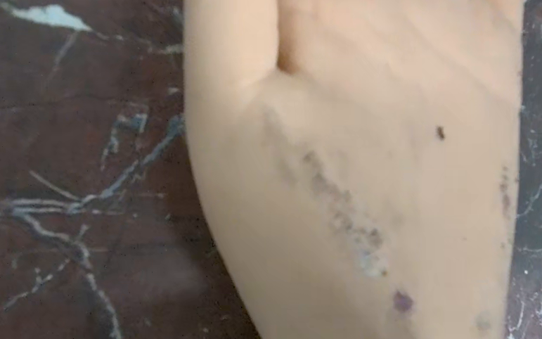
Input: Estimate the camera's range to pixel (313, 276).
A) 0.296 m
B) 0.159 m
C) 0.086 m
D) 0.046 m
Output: C)
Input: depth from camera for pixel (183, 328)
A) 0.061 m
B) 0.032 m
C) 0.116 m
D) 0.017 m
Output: C)
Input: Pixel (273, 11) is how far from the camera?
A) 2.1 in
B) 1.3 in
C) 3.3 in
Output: C)
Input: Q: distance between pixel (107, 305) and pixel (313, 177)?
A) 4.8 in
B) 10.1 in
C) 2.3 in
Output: C)
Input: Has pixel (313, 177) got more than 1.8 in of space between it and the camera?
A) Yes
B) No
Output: A)
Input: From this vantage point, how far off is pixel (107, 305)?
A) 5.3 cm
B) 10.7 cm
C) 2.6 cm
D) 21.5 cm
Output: B)
